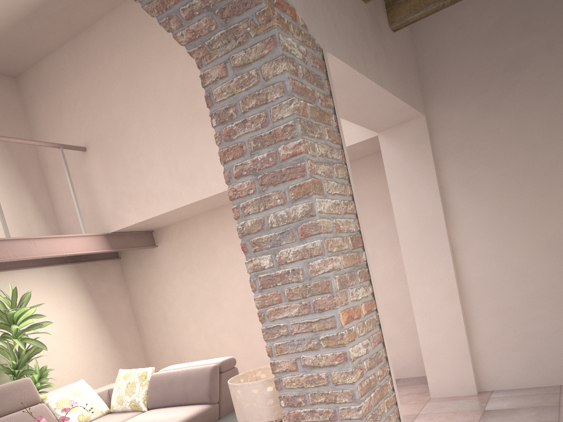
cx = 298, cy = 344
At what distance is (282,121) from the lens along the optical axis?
6.43 ft

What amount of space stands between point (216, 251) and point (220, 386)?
212cm

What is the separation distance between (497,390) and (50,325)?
4788 mm

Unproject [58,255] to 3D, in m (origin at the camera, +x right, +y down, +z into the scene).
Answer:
(-2.45, -0.91, 5.08)

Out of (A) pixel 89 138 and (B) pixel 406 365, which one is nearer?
(B) pixel 406 365

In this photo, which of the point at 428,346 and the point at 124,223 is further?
the point at 124,223

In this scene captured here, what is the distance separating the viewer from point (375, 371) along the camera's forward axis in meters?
2.29

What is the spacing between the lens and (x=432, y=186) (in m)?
3.89

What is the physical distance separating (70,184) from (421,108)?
374 cm

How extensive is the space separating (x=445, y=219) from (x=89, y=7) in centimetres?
405

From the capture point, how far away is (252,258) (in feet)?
7.09

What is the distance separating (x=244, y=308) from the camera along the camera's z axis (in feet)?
19.4

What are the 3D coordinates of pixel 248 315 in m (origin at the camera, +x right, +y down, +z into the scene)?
(-0.59, -0.34, 5.90)

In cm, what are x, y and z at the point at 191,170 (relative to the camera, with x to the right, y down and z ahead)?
(-107, -174, 499)

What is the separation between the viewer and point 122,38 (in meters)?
5.01

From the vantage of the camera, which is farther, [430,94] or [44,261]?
[44,261]

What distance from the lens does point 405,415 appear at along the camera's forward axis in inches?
157

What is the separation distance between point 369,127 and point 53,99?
156 inches

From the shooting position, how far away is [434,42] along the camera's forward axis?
3716 millimetres

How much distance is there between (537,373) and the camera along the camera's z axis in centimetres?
391

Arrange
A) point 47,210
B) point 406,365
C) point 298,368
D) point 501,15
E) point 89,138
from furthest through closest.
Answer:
point 47,210 → point 89,138 → point 406,365 → point 501,15 → point 298,368

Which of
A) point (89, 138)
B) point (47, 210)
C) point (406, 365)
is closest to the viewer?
point (406, 365)

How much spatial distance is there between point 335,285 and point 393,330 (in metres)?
3.18
